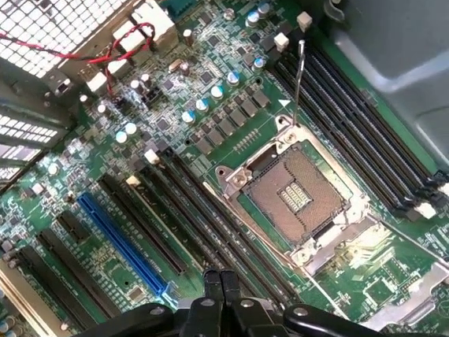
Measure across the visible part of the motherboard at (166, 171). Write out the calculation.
Physical span ≈ 29.8 cm
Endpoints: (19, 179), (431, 157)
Span in the image = sqrt((431 - 19)^2 + (179 - 157)^2) = 413 px
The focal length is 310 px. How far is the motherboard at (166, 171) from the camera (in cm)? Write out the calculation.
Distance from the camera = focal length * physical span / span in the image = 310 * 29.8 / 413 = 22.4 cm
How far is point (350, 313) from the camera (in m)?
0.221
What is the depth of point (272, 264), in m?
0.223
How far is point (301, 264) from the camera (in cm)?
21.6
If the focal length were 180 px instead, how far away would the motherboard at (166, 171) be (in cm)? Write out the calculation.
Distance from the camera = focal length * physical span / span in the image = 180 * 29.8 / 413 = 13.0 cm
